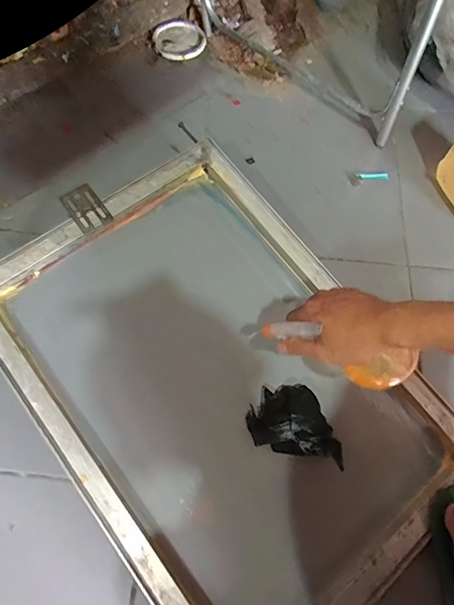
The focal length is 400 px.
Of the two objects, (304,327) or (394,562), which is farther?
(394,562)

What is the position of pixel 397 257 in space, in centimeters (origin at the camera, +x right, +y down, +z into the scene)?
(31.2, -8.2, 73.6)

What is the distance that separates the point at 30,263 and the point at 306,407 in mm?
452

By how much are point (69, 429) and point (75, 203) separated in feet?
1.105

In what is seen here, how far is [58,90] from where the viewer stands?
0.834m

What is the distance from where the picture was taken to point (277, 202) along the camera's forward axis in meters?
0.763

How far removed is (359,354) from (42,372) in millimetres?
431

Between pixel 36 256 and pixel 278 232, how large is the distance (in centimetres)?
37.3

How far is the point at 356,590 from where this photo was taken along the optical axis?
19.75 inches

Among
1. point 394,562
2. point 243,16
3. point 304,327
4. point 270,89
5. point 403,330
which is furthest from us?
point 243,16

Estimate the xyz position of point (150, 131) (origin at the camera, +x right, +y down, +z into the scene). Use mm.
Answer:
(-158, -354, 831)

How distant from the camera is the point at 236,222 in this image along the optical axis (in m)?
0.668

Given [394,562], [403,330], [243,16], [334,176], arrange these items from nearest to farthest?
[403,330] → [394,562] → [334,176] → [243,16]

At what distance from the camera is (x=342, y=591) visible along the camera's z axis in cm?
50.4

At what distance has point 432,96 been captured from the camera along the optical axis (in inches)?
35.35

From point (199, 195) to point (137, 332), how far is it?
0.816 ft

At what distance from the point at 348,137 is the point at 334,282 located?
15.22 inches

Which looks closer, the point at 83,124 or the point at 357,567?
the point at 357,567

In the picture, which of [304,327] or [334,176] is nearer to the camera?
[304,327]

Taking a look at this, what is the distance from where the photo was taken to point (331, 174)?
80.3 cm

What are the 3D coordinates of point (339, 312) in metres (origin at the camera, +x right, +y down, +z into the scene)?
(0.118, 0.011, 0.420)

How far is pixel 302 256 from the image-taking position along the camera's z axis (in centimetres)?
63.8

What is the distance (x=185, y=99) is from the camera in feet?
2.839
